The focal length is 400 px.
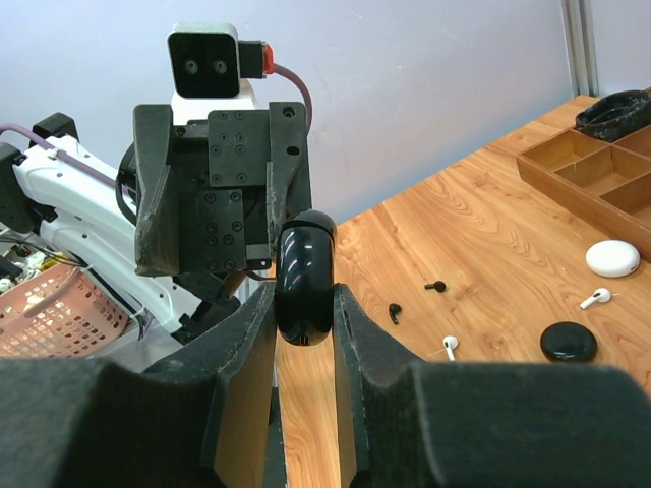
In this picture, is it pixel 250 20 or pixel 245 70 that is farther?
pixel 250 20

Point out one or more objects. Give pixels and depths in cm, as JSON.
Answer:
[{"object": "white case", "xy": [612, 258], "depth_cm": 43.5}, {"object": "glossy black round charging case", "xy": [305, 259], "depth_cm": 13.2}]

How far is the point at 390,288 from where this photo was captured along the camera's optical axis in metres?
0.594

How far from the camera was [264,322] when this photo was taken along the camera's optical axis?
4.36 inches

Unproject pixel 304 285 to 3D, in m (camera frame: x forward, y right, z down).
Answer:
(0.130, -0.006, 0.014)

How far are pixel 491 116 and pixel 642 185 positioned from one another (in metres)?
0.363

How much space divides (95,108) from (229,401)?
728 mm

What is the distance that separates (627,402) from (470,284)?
0.525 metres

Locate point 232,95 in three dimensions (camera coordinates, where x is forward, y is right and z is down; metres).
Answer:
(0.261, -0.060, -0.097)

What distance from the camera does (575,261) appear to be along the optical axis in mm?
477

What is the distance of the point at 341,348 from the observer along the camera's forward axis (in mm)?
94

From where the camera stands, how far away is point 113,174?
402 mm

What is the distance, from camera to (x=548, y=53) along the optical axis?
74.3cm

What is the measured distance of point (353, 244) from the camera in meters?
0.729

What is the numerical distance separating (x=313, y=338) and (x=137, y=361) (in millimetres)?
746

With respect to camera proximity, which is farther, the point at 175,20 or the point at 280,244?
the point at 175,20

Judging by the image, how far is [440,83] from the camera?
2.421ft
